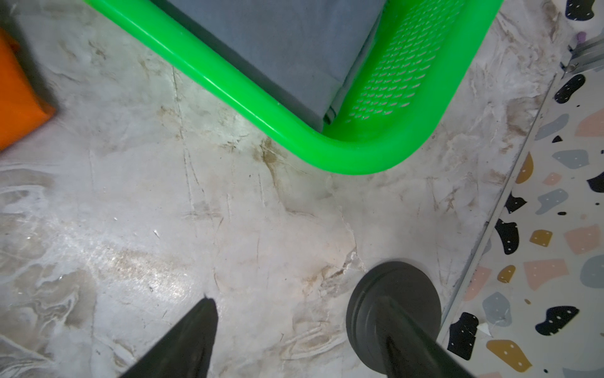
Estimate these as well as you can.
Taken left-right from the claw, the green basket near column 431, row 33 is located 100 mm right.
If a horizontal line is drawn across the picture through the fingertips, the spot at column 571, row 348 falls below it.
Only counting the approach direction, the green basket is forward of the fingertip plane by 132 mm.
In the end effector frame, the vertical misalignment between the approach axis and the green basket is 114 mm up.
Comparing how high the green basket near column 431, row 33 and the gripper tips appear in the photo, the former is higher.
